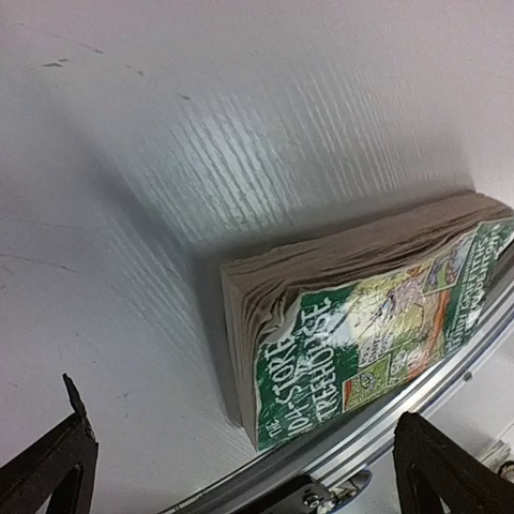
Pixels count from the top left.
Input: Checking alignment with the metal rail near column 349, row 443: does the arm go left or right? Use a full sentence.
Output: To line up with the metal rail near column 349, row 443, the gripper must shift right.
Input: how far ahead along the gripper direction is the metal rail near column 349, row 443
Round it. Use a full sentence.
Output: Counting only the direction the gripper points, the metal rail near column 349, row 443 is ahead of the jaw tips by 0.12 m.
